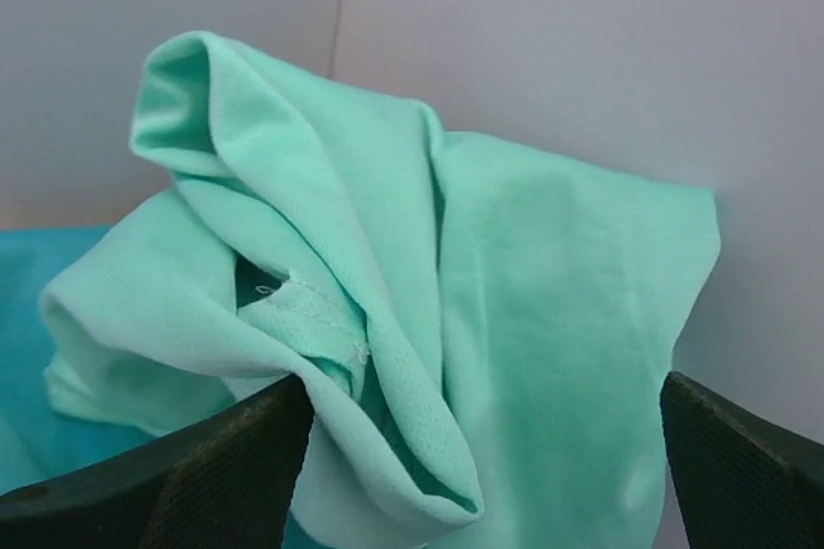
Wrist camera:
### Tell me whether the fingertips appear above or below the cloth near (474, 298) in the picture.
below

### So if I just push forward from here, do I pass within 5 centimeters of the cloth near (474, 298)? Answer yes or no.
yes

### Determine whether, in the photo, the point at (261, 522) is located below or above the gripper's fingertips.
below

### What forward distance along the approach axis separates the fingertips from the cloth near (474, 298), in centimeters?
4.9

